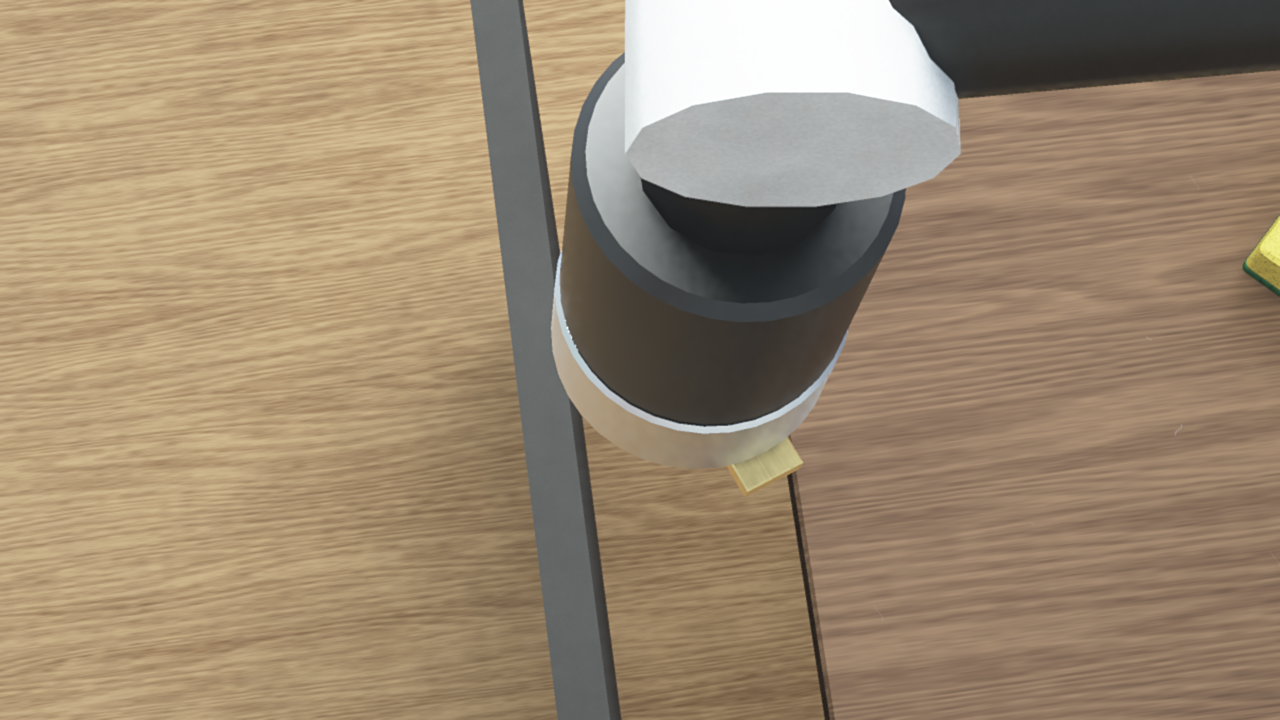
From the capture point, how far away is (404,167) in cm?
166.8

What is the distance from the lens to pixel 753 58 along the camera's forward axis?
12.55 inches

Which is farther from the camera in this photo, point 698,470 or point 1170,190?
point 698,470

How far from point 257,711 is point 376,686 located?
95 mm

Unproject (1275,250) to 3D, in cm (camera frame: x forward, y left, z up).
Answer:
(90.9, -29.3, 5.1)

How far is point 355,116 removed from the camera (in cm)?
168.0

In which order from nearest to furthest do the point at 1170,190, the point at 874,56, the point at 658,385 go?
the point at 874,56
the point at 658,385
the point at 1170,190

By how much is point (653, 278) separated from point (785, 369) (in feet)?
0.168

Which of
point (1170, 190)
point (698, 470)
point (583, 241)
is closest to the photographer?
point (583, 241)

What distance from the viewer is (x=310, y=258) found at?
64.90 inches

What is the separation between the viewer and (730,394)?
452 millimetres

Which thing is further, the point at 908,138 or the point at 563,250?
the point at 563,250

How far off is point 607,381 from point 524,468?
1139mm

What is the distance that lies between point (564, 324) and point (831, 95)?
174 millimetres

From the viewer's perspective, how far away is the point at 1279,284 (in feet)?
3.033

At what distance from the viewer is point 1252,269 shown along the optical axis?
3.053 feet

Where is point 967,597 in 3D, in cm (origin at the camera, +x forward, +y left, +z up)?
(90.2, -15.0, -10.9)

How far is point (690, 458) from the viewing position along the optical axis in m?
0.495

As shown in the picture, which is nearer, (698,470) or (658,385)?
(658,385)

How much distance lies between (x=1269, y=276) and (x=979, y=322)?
0.448 ft

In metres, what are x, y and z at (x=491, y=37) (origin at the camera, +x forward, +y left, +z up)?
(0.827, 0.062, 0.135)

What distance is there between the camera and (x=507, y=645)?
1.568 metres

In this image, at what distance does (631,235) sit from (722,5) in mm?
93
